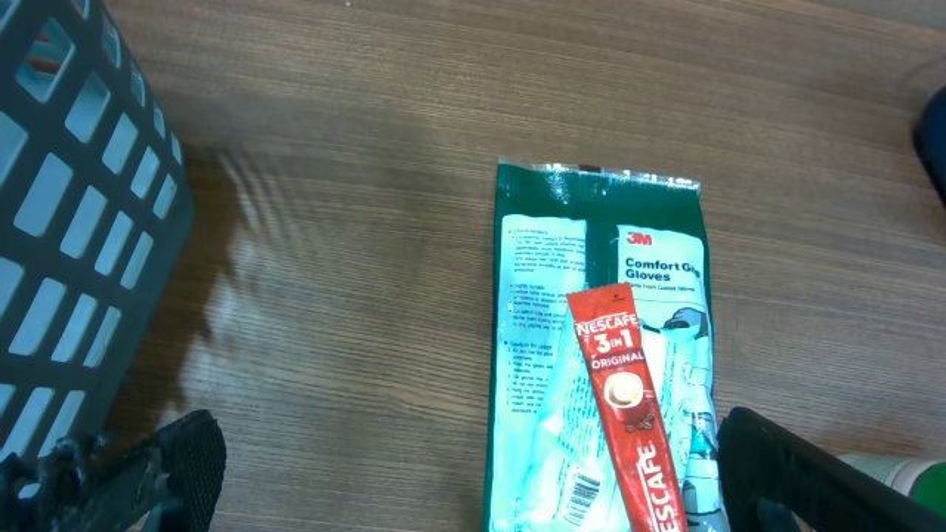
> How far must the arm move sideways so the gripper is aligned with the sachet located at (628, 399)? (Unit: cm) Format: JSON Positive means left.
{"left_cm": -7.1}
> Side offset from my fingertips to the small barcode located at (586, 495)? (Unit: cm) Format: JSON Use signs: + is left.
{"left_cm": -5.2}
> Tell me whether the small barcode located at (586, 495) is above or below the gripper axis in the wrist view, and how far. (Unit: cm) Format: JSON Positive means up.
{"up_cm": -11.9}
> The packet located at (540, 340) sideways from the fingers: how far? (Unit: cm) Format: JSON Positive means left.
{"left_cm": -3.6}
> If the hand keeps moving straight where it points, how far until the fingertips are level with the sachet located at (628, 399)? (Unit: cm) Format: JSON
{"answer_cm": 10.1}
